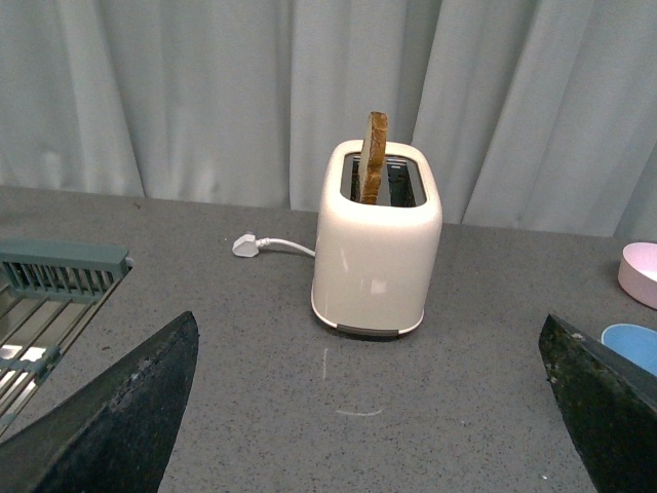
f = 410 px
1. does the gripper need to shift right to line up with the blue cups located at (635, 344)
yes
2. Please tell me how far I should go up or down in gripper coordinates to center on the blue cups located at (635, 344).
0.208 m down
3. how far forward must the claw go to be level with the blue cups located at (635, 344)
0.222 m
